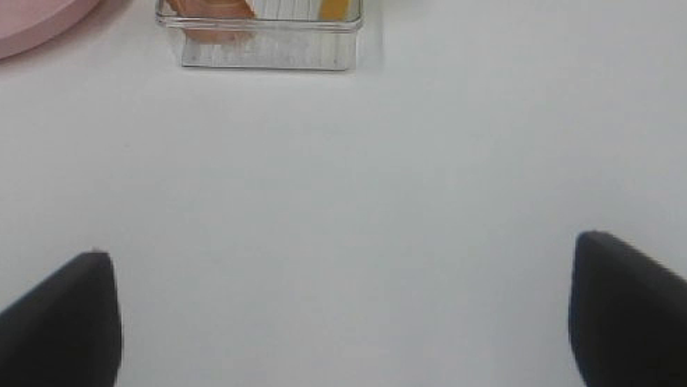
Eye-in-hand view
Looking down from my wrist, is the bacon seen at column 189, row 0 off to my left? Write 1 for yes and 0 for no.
1

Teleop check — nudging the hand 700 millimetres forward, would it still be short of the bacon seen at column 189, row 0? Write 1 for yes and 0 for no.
0

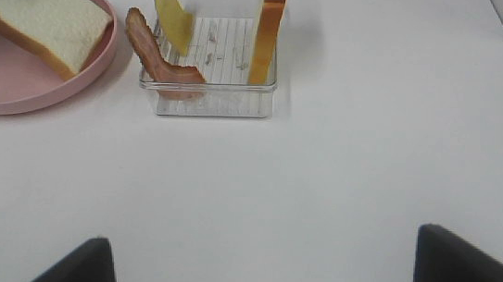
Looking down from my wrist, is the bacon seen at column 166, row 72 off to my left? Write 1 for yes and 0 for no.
1

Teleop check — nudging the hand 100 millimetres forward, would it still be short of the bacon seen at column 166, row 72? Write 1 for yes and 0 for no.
1

